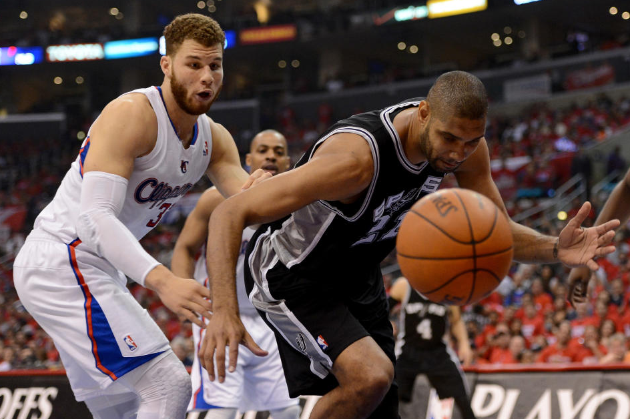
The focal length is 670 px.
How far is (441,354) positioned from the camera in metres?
6.13

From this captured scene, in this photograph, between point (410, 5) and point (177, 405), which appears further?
point (410, 5)

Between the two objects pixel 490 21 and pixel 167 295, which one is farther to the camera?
pixel 490 21

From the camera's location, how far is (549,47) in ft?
85.4

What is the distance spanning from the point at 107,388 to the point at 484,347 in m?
7.33

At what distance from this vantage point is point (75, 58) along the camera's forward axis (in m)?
28.8

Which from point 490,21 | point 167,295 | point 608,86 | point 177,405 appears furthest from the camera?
point 490,21

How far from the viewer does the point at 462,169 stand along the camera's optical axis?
3.45 meters

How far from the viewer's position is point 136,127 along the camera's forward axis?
304 centimetres

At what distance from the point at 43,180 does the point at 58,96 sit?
29.7ft

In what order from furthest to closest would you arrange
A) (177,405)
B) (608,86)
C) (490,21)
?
(490,21) > (608,86) > (177,405)

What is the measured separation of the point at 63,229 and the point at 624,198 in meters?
3.11

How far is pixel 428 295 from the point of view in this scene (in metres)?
2.85

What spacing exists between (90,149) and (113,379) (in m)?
1.04

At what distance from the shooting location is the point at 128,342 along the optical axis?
2.98 meters

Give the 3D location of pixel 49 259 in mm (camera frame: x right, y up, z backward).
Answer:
(-1247, -237, -3143)

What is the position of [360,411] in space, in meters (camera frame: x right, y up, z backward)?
(0.20, -0.90, -2.98)

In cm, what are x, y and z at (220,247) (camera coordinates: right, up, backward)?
(-36, -15, -256)

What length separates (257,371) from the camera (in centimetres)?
472

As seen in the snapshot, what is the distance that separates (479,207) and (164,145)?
150cm

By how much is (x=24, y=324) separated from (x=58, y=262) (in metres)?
13.0

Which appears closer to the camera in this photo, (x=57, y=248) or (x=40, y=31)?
(x=57, y=248)

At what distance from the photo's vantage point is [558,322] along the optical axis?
9547mm
